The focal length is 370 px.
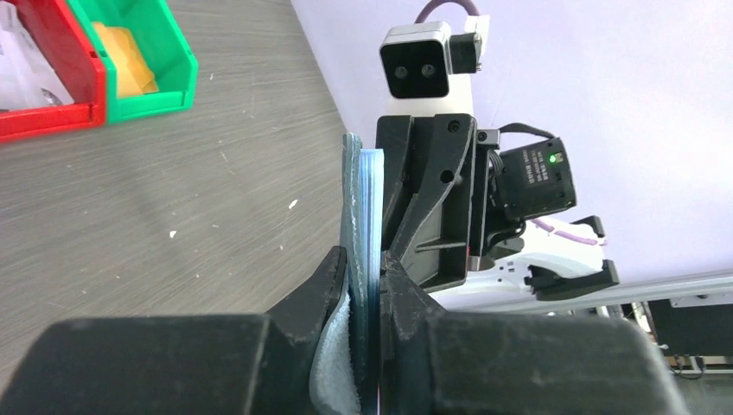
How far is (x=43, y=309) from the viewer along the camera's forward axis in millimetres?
350

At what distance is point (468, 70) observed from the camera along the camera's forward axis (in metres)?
0.232

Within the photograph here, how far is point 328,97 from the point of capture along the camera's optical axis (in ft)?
2.848

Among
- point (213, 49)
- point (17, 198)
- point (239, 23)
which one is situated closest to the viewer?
point (17, 198)

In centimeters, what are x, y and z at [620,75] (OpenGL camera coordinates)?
(45.1, 23.9, -65.7)

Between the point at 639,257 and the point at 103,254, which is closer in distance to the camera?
the point at 103,254

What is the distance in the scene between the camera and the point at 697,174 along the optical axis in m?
0.657

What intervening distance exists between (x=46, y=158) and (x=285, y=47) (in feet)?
1.694

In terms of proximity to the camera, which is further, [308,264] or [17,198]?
[308,264]

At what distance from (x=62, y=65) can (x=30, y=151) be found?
9.8 centimetres

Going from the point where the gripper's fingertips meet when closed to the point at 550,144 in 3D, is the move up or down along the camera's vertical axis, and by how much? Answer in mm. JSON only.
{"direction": "up", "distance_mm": 66}

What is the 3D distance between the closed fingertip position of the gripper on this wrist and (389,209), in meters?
0.057

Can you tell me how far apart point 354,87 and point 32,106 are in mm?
617

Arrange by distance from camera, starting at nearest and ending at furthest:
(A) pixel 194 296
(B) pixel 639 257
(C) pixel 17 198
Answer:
(C) pixel 17 198 → (A) pixel 194 296 → (B) pixel 639 257

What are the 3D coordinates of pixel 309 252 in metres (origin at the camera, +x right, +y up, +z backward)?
(-0.103, -0.077, -0.671)

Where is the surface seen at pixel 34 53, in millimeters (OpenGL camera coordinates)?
(-346, 163, -385)

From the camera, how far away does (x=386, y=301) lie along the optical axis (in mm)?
89

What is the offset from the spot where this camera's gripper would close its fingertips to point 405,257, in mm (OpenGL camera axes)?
(21, -5, -28)

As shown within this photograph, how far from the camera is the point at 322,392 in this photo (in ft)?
0.200

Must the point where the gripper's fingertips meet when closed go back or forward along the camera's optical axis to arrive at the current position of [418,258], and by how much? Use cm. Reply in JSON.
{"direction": "forward", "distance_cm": 4.4}

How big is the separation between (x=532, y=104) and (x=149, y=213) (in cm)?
68.6

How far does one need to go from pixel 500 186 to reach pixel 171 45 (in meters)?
0.443

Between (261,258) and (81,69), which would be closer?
(81,69)

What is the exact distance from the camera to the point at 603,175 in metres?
0.719

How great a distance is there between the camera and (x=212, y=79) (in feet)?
1.948

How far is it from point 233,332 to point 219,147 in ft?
1.928

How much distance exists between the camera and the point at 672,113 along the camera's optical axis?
2.115ft
